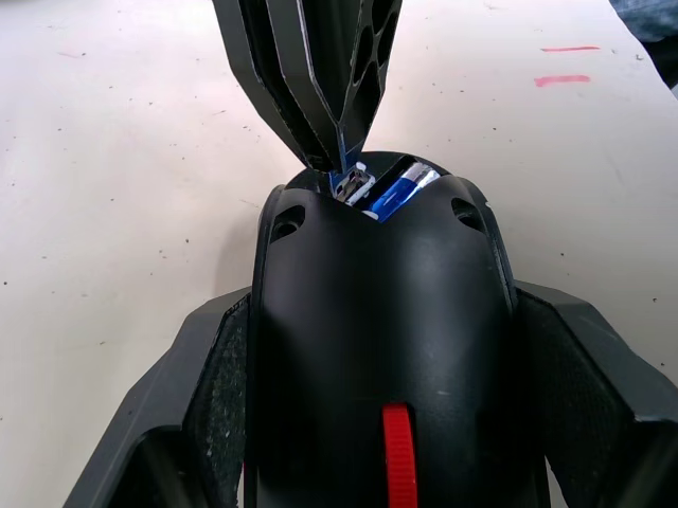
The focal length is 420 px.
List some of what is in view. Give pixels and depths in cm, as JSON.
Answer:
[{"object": "blue battery", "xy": [399, 192], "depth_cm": 9.8}]

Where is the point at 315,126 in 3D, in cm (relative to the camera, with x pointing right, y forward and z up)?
(-0.5, 8.1, 2.5)

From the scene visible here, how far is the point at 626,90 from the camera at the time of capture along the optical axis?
152mm

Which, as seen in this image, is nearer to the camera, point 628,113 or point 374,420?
point 374,420

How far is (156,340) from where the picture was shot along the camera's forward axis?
10.6 cm

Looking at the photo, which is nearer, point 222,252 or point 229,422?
point 229,422

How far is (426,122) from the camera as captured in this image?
0.146 meters

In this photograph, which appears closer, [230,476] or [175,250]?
[230,476]

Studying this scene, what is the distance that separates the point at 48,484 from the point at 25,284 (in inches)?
2.24

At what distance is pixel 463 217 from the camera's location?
3.85 inches

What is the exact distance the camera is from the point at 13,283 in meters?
0.118

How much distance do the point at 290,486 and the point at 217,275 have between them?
0.062 m

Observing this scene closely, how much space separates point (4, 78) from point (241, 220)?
0.136 m

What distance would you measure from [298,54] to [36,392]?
10.0 centimetres

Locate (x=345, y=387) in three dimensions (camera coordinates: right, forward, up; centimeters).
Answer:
(0.1, 7.3, -2.4)

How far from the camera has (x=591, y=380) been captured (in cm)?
6.0

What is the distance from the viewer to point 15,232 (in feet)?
0.418

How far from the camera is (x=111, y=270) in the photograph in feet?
0.389
